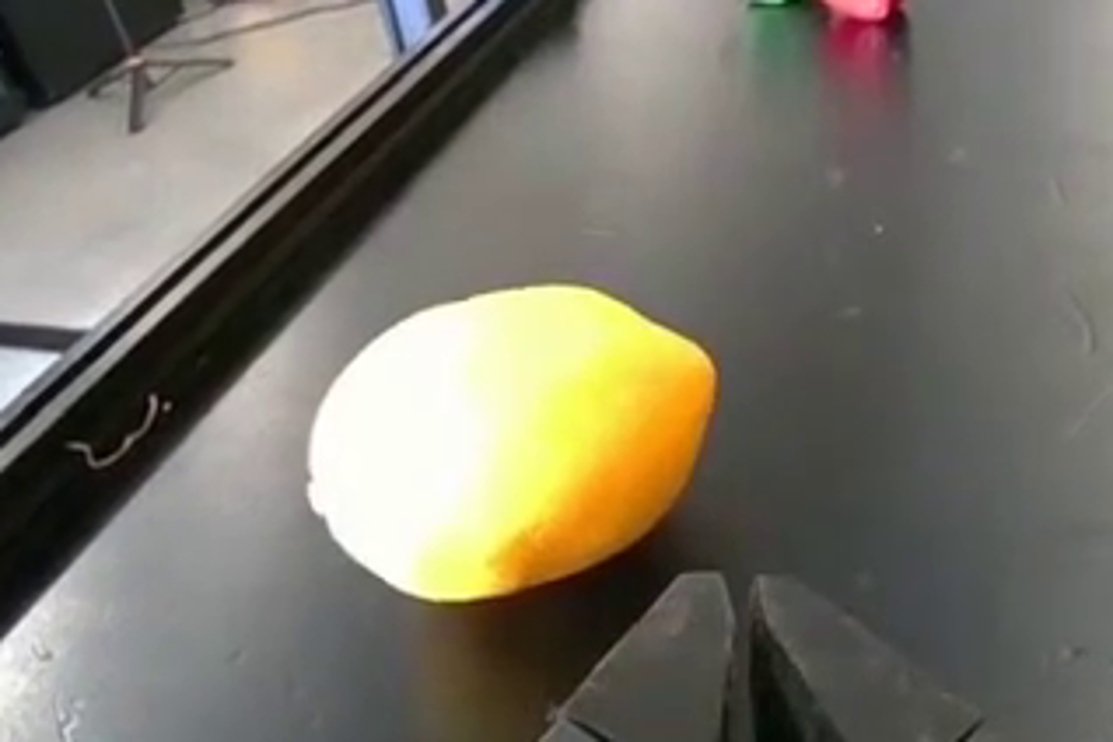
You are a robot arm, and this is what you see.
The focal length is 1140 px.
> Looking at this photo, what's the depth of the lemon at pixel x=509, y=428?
The lemon at pixel x=509, y=428 sits about 8.0 inches away.
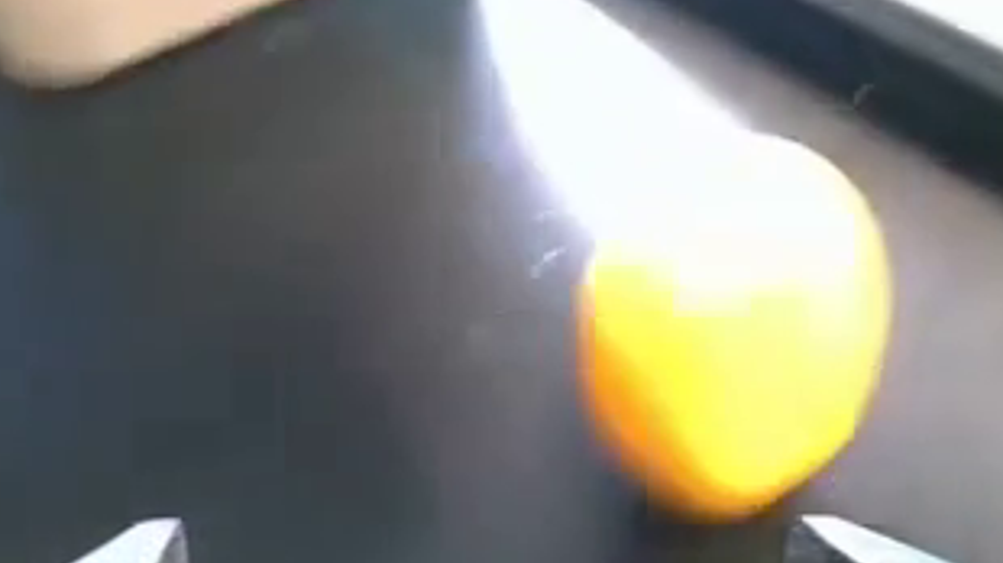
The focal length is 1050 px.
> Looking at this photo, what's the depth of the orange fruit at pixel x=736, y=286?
The orange fruit at pixel x=736, y=286 sits about 7.3 inches away.
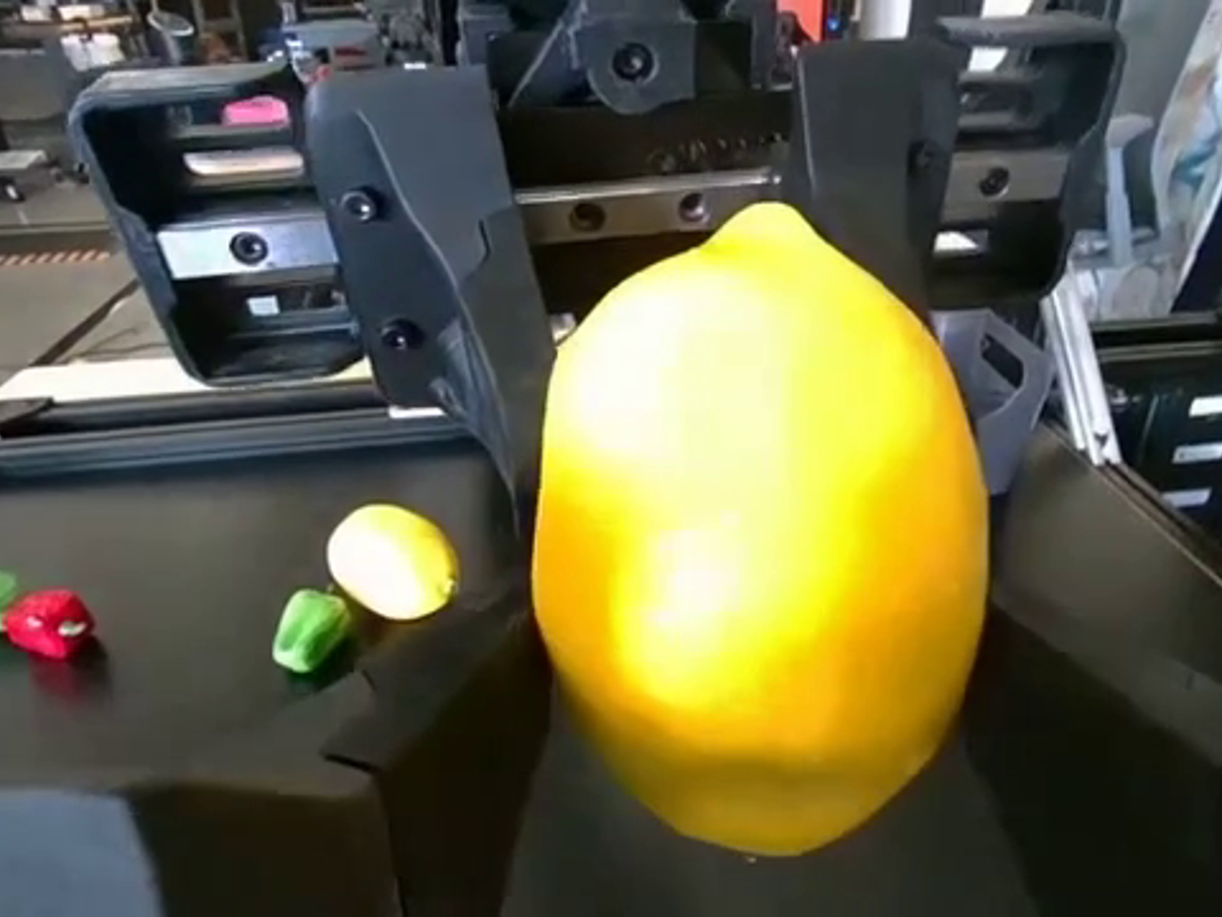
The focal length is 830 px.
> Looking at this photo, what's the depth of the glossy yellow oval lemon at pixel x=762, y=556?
The glossy yellow oval lemon at pixel x=762, y=556 sits about 3.1 inches away.
